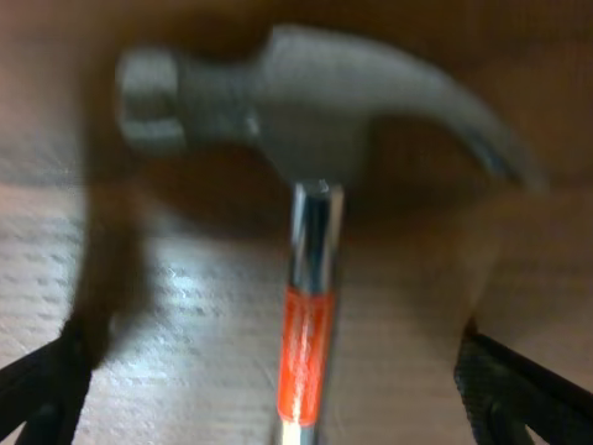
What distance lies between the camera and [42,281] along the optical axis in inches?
3.40

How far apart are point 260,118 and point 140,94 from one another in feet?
0.073

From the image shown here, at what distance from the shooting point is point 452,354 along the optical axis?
0.326 feet

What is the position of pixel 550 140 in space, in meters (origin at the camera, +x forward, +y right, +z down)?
(0.078, 0.048, -0.016)

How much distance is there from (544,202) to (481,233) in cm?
1.3

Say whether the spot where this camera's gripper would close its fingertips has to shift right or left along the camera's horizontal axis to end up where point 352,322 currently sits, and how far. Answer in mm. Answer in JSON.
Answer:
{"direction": "right", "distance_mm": 20}

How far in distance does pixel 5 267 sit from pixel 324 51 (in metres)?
0.082

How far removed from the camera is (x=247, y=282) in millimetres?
89

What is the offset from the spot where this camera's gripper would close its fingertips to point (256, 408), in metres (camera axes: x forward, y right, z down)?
(0.010, -0.004, 0.014)

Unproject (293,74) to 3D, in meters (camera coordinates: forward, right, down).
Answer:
(0.071, -0.001, -0.026)

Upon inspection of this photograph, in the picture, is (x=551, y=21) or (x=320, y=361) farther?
(x=320, y=361)

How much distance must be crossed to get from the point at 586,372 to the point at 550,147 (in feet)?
0.202

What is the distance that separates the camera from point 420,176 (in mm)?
80

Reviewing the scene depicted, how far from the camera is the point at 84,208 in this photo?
3.15 inches

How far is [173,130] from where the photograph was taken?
74 millimetres

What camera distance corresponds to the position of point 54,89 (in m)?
0.071

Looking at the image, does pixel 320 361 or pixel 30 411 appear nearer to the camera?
pixel 30 411

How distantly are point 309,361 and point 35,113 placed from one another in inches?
3.06

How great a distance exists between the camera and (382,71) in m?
0.072

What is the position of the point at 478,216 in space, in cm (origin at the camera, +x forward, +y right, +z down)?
(8.4, 3.7, -0.1)

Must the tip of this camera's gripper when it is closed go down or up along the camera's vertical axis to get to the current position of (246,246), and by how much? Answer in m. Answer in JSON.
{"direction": "up", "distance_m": 0.029}

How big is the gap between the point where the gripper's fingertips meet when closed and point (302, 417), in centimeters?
1.8

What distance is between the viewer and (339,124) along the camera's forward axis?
7.5cm

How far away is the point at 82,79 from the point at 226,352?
0.067 metres

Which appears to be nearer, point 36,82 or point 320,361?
point 36,82
